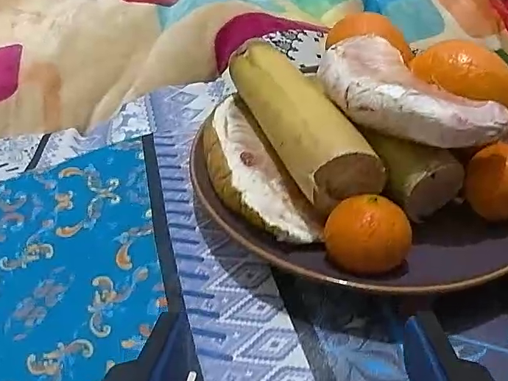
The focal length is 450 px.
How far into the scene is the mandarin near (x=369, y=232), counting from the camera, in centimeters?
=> 16.4
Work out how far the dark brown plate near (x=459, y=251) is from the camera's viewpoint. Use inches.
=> 7.3
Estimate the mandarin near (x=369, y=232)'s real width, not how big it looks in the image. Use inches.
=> 1.3
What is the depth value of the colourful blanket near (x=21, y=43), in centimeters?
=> 42.1
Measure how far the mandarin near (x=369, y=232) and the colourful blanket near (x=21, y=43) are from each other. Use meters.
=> 0.469
